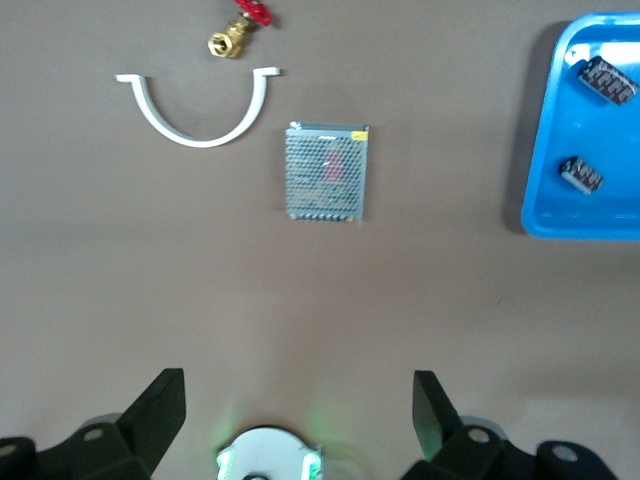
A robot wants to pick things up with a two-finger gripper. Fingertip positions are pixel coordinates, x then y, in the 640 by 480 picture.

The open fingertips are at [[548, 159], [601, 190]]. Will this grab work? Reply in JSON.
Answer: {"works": true}

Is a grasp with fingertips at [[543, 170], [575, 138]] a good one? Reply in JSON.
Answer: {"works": false, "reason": "misses"}

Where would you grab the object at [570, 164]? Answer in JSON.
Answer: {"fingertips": [[560, 188], [592, 159]]}

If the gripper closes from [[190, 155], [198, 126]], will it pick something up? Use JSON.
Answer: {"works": true}

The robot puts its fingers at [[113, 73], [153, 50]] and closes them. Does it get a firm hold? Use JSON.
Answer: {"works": false, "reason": "slips"}

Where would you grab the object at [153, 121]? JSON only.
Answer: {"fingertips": [[209, 131], [212, 152]]}

